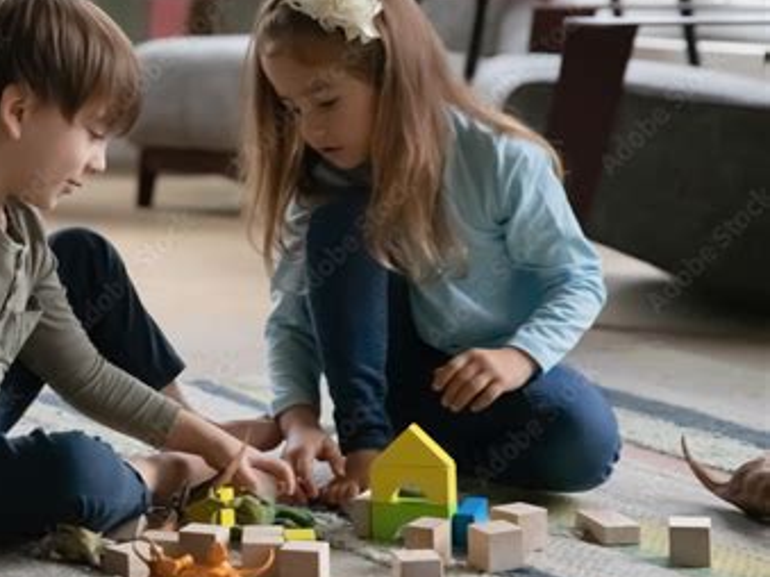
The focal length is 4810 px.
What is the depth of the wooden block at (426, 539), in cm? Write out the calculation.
Edges: (401, 540), (451, 540)
True size ≈ 4.1 cm
Size in pixels = 451 - 401 = 50 px
Distance = focal length × true size / size in pixels = 4810 × 4.1 / 50 = 394.4 cm
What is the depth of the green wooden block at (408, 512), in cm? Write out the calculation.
Edges: (368, 518), (454, 514)
True size ≈ 7.2 cm
Size in pixels = √((454 - 368)² + (518 - 514)²) = 86 px
Distance = focal length × true size / size in pixels = 4810 × 7.2 / 86 = 402.7 cm
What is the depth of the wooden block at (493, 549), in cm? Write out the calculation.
Edges: (466, 551), (527, 551)
True size ≈ 4.9 cm
Size in pixels = 527 - 466 = 61 px
Distance = focal length × true size / size in pixels = 4810 × 4.9 / 61 = 386.4 cm
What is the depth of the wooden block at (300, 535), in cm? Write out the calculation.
Edges: (282, 534), (317, 534)
True size ≈ 2.9 cm
Size in pixels = 317 - 282 = 35 px
Distance = focal length × true size / size in pixels = 4810 × 2.9 / 35 = 398.5 cm
